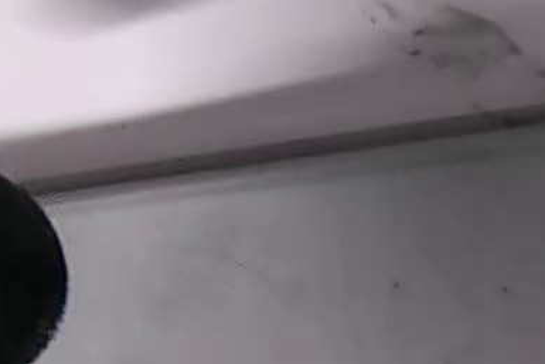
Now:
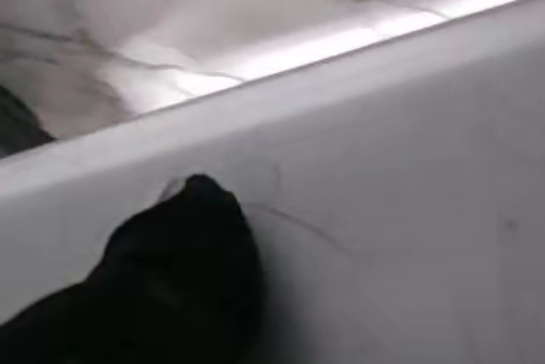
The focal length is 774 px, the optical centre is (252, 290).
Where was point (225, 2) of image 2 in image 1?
out of view
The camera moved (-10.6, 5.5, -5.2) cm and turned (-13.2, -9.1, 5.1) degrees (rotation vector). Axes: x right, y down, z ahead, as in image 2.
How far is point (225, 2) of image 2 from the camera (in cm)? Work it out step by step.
Same point in image 1: out of view, so can't triangulate
Depth ≈ 25.4 cm
